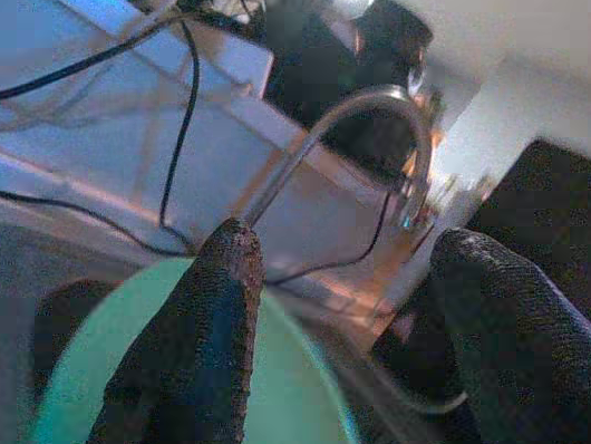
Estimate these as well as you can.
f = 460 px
Q: What is the distance between the camera and the point at (123,49)? Answer in a sentence.
A: Relative to the camera, the point at (123,49) sits at a depth of 43.4 cm.
Q: how far away is the point at (251,233) from the camera in this shot
Use a full sentence.
A: The distance from the camera to the point at (251,233) comes out to 10.1 cm.
Q: Say the depth of the curved tap at (423,140). Answer in a sentence.
A: From the lens, the curved tap at (423,140) is about 42.8 cm away.
Q: What depth does the camera see the point at (116,102) at? Answer in a sentence.
A: Measured from the camera, the point at (116,102) is 47.1 cm away.
Q: Compared with the point at (466,362), is the point at (243,76) closer to the camera? Answer yes or no.
A: No
Q: Please determine how far apart the curved tap at (423,140) and the point at (224,354) are. Answer in a sentence.
A: The point at (224,354) lies at a distance from the curved tap at (423,140) of about 39.4 cm.
Q: Given 3 cm, is the point at (211,320) nearer the camera than that? Answer yes or no.
A: No
Q: does the point at (224,354) exceed 10 cm in distance from the camera
Answer yes or no.
A: No
